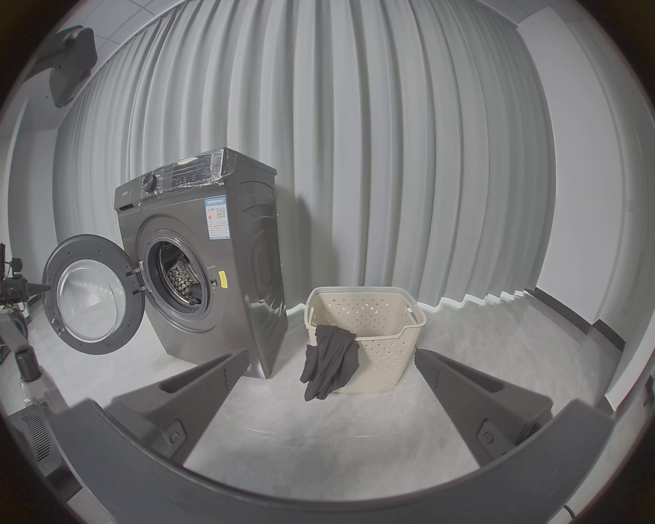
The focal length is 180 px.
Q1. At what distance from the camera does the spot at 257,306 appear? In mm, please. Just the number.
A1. 582

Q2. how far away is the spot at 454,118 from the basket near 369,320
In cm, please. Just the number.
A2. 119.3

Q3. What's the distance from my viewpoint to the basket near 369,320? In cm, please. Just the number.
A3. 74.7

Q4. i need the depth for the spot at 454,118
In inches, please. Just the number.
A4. 27.4

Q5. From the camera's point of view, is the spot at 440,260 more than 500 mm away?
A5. Yep.

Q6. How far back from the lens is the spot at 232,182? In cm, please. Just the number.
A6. 40.6

